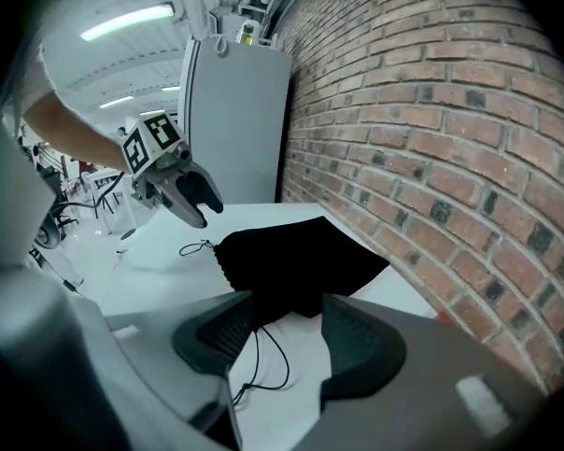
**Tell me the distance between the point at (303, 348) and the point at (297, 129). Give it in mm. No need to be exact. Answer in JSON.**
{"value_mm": 876}

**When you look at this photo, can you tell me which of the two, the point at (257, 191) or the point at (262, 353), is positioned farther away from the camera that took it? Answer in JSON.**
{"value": "point at (257, 191)"}

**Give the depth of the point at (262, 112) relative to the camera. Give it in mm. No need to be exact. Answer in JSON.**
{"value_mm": 619}

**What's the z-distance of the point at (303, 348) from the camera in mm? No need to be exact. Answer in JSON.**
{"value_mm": 143}

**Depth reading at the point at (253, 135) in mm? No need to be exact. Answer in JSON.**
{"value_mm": 672}

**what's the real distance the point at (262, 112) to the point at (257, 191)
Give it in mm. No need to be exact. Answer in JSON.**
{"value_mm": 451}

